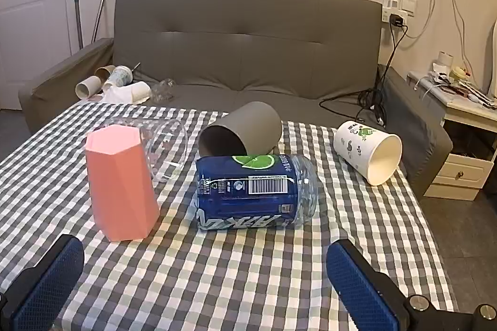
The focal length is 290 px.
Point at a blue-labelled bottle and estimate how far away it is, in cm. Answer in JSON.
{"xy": [265, 190], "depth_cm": 24.6}
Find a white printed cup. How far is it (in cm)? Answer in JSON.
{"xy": [373, 151], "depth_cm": 30.8}
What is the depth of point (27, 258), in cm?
23.1
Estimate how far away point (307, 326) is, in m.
0.19
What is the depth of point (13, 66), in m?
1.55
